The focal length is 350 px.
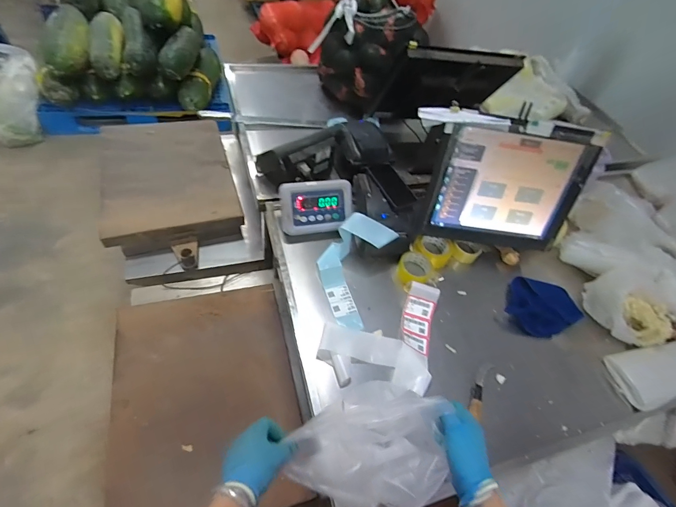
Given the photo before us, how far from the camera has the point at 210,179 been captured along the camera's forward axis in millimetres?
1338

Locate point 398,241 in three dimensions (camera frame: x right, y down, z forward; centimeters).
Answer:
(16.4, -3.2, 95.5)

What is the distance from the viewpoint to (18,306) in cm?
149.6

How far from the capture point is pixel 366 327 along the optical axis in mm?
857

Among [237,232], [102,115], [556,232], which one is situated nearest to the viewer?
[556,232]

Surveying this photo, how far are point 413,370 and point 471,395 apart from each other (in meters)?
0.140

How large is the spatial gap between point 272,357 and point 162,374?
287 mm

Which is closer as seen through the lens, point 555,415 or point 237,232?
point 555,415

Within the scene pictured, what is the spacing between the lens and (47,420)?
1.265 metres

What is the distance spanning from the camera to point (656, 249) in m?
1.095

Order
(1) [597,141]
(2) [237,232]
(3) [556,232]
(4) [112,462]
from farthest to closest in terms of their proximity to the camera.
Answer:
(2) [237,232] → (3) [556,232] → (1) [597,141] → (4) [112,462]

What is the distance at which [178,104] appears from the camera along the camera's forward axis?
2.222 metres

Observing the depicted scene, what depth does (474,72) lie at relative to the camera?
1.026 meters

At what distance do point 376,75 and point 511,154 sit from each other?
598 mm

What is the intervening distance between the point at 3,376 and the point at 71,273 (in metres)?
0.464

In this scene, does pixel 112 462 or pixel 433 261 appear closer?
pixel 112 462

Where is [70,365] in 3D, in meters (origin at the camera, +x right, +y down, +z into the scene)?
(-1.014, 0.425, 1.336)

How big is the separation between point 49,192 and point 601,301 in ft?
8.145

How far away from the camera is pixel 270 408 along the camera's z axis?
0.906m

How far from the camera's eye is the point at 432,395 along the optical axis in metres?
0.791

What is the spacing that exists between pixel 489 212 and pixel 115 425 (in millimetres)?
1095

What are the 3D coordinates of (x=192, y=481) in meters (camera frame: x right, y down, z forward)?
(-0.335, 0.523, 0.808)

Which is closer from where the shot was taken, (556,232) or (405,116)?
(556,232)
